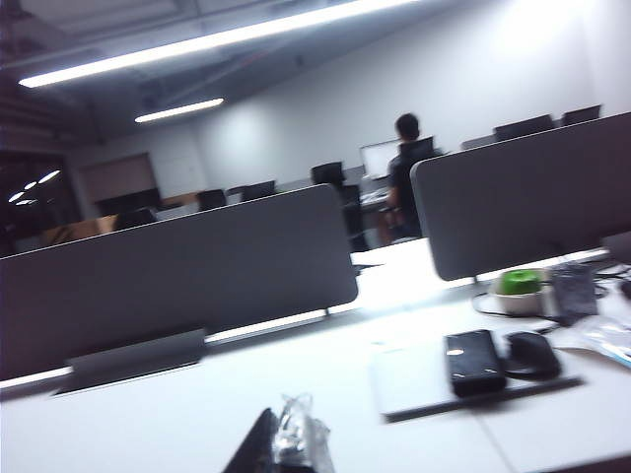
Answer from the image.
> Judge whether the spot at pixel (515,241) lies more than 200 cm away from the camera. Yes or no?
No.
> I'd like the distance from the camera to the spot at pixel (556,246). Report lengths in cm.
It's roughly 120.0 cm from the lens.
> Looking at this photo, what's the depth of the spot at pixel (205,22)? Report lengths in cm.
The camera is 428.4 cm from the spot at pixel (205,22).
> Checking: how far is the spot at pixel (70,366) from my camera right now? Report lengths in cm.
Its depth is about 114.5 cm.
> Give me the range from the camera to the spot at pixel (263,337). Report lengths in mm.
About 1168 mm.
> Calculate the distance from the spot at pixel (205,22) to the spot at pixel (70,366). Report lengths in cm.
Looks like 395.4 cm.
